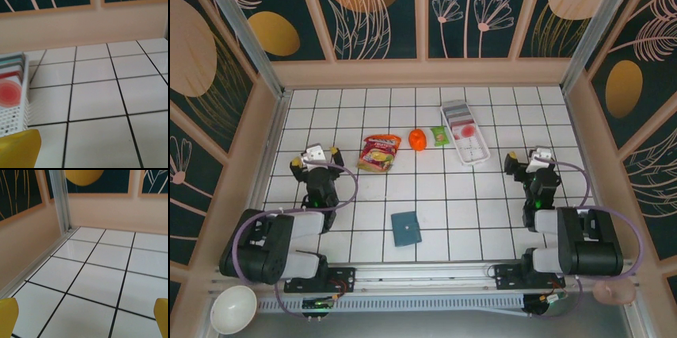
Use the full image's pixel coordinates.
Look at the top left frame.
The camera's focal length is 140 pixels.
[request] Check the distance from my fingertips to the card at 5,93. Round it.
[reply] Around 24 cm to the card at 5,93.
